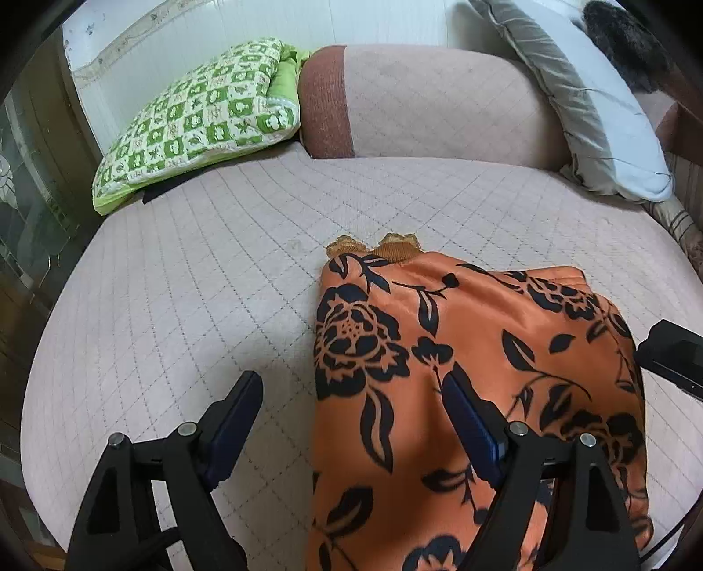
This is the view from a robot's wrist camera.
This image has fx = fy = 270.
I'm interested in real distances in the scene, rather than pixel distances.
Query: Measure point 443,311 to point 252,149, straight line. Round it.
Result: approx. 41 cm
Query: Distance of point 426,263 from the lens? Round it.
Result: approx. 17 cm
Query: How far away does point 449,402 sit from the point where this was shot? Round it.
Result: approx. 10 cm
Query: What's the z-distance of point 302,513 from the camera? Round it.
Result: approx. 13 cm
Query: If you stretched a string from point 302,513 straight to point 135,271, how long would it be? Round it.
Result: approx. 37 cm
